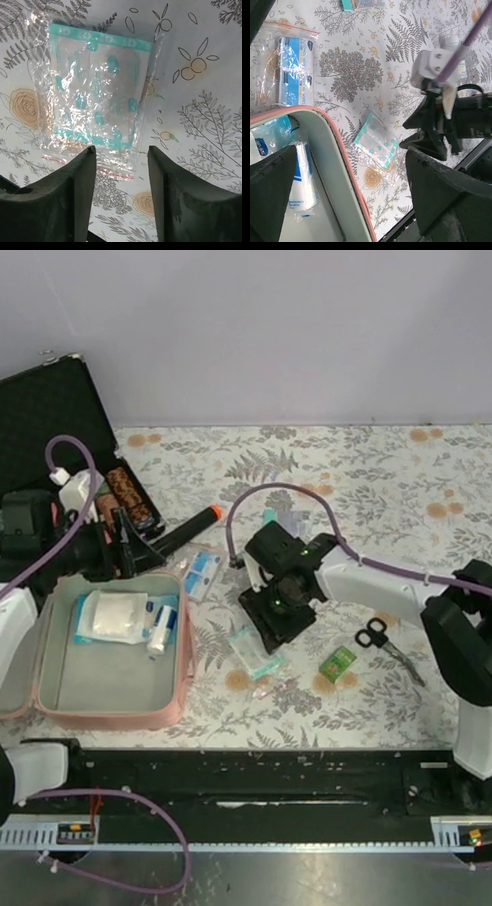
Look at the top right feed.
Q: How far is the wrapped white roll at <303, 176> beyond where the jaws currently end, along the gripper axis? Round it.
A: Estimated 0.04 metres.
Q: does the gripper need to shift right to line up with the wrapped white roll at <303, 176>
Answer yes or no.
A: no
